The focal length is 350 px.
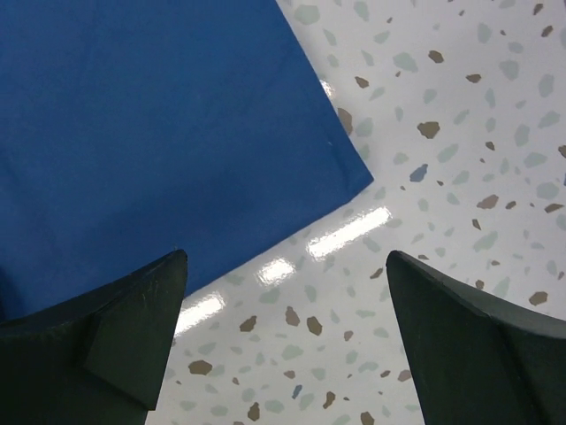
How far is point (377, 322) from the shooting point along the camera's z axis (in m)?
0.326

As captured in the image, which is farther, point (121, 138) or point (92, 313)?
point (121, 138)

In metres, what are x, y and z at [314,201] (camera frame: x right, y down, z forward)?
(0.021, -0.014, 0.299)

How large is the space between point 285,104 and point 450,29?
149 millimetres

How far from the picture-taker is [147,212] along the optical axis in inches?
11.32

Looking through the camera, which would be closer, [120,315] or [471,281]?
[120,315]

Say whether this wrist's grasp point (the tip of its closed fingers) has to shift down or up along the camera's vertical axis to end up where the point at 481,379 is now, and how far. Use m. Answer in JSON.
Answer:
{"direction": "down", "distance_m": 0.018}

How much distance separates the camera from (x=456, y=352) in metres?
0.089

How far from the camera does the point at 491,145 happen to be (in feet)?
0.994

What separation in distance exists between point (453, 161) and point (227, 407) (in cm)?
30.6

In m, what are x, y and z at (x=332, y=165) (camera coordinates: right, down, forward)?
(0.035, -0.045, 0.295)

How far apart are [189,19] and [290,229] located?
0.606ft

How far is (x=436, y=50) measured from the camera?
28.4 cm

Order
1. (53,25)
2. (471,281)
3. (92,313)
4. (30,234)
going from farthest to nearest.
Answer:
1. (471,281)
2. (30,234)
3. (53,25)
4. (92,313)

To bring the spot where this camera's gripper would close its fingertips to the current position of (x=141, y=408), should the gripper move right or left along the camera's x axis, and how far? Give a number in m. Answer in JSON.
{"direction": "left", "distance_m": 0.044}

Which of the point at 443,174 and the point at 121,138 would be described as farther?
the point at 443,174

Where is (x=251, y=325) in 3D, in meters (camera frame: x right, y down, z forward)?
(-0.035, 0.097, 0.316)

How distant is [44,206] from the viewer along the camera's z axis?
0.914 ft

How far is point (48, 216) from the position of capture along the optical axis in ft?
0.919

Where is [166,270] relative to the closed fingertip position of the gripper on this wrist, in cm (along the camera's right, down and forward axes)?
(-4.3, 0.1, -2.5)

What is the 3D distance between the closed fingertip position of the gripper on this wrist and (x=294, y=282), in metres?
0.167

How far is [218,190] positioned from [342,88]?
13.3cm

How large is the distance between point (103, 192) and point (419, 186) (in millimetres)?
267

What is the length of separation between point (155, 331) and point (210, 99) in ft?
0.691

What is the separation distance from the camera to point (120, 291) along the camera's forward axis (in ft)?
0.320

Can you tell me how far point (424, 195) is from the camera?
0.307m

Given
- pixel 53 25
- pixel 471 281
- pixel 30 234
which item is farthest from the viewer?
pixel 471 281
